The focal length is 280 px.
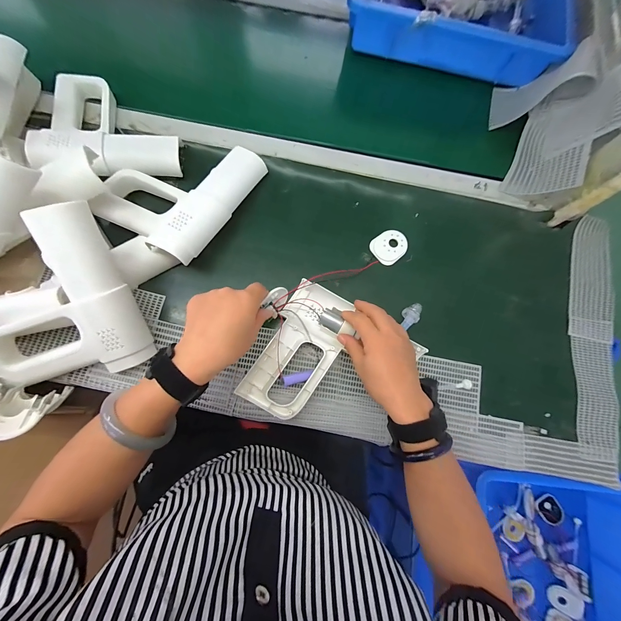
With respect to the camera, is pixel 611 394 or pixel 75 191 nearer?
pixel 75 191

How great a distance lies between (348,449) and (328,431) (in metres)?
0.162

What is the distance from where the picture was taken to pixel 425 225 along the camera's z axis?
1.536 feet

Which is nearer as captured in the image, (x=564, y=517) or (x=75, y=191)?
(x=75, y=191)

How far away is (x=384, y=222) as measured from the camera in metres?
0.468

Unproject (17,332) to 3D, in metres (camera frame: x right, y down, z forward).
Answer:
(-0.376, 0.028, 0.358)

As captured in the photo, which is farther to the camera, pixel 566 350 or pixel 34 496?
pixel 566 350

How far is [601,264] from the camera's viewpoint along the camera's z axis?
0.450 m

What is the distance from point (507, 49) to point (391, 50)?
189 millimetres

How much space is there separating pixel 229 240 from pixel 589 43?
0.646m

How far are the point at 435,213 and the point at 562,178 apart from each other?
0.179 metres

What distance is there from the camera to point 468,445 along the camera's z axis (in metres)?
0.392

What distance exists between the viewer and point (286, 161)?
0.461 m

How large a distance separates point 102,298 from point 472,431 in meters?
0.519

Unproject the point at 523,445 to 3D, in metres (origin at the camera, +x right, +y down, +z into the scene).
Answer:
(0.300, 0.190, 0.394)

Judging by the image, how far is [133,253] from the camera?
1.299ft

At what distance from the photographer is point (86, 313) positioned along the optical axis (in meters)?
0.342

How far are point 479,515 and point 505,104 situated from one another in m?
0.639

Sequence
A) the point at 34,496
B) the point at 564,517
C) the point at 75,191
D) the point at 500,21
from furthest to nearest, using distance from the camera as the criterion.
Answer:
the point at 564,517 > the point at 500,21 > the point at 75,191 > the point at 34,496

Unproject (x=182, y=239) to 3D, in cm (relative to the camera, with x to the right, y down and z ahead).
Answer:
(-17.1, -9.4, 37.3)

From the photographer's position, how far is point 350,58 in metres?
0.559

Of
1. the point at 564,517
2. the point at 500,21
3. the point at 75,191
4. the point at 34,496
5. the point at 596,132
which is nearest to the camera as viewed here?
the point at 34,496

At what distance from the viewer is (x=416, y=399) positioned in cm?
31.3
